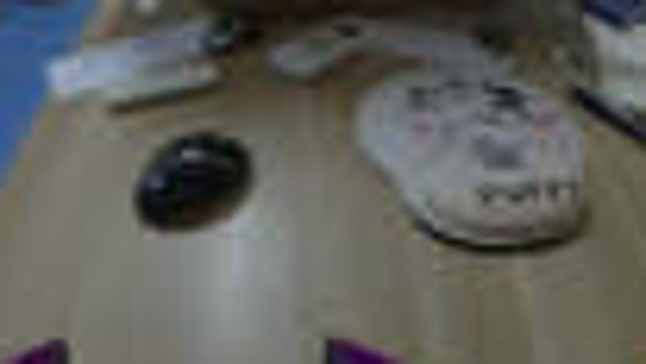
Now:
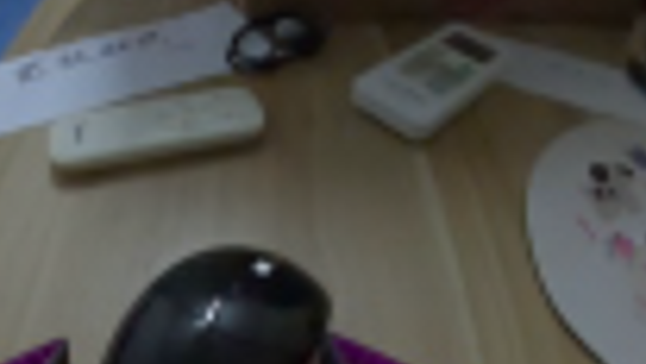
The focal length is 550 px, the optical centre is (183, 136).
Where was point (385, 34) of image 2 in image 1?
[300, 26]
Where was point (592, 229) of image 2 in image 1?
[401, 119]
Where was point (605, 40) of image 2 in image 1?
[467, 18]
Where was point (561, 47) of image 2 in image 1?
[425, 25]
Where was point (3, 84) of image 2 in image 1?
[71, 68]
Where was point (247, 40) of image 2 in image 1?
[214, 36]
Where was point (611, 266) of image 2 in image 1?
[409, 137]
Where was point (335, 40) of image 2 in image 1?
[268, 33]
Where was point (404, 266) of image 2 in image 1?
[283, 136]
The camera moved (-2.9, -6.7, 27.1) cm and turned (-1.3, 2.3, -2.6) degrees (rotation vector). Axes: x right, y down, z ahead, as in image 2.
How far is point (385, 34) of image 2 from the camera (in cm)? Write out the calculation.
Match in image 1: (300, 26)
Lens distortion: too large to triangulate
Depth ~ 39.6 cm
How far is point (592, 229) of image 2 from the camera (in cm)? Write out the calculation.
Match in image 1: (401, 119)
Lens distortion: too large to triangulate
Depth ~ 22.5 cm
